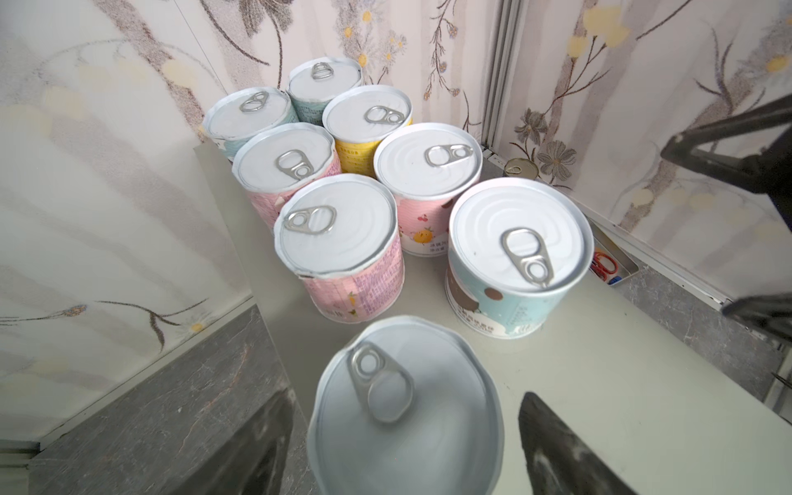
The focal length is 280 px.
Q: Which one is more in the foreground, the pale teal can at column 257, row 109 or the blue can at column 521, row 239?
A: Between the pale teal can at column 257, row 109 and the blue can at column 521, row 239, the lens is nearest to the blue can.
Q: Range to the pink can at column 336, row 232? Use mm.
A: In camera coordinates, the pink can at column 336, row 232 has a depth of 162 mm.
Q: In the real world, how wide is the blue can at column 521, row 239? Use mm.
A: For the blue can at column 521, row 239, the width is 70 mm.
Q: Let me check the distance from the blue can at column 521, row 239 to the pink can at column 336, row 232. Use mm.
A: The pink can at column 336, row 232 lies at a distance from the blue can at column 521, row 239 of about 103 mm.
